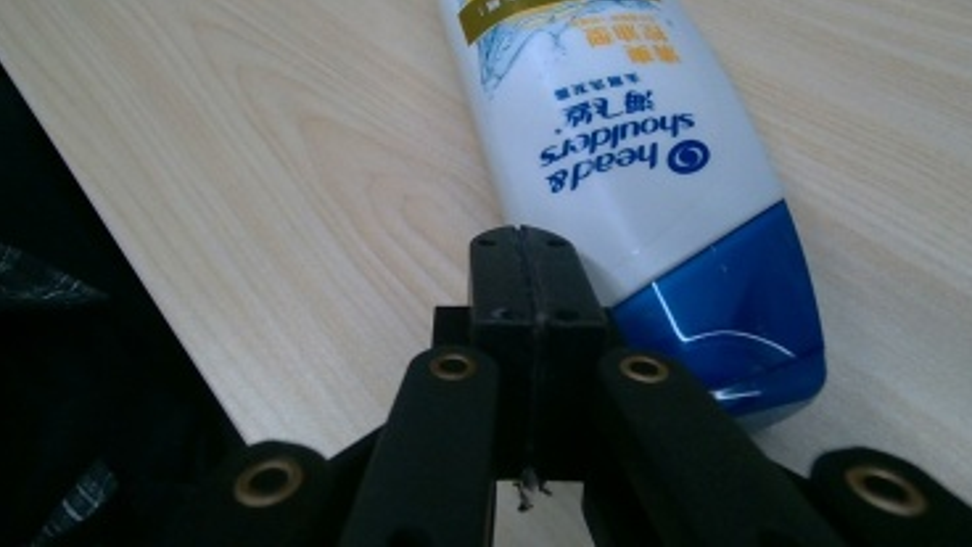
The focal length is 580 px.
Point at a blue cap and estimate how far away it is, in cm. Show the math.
Pixel: (725, 315)
Opposite edges: (695, 258), (792, 409)
Size in the image = √((792 − 695)² + (409 − 258)²) = 179 px
Real size ≈ 2.9 cm
Depth = focal length × real size / size in the image = 580 × 2.9 / 179 = 9.4 cm
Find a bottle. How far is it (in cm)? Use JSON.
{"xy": [629, 162], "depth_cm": 11.7}
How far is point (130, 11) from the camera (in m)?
0.246
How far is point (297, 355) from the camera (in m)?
0.147
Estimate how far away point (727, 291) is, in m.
0.105
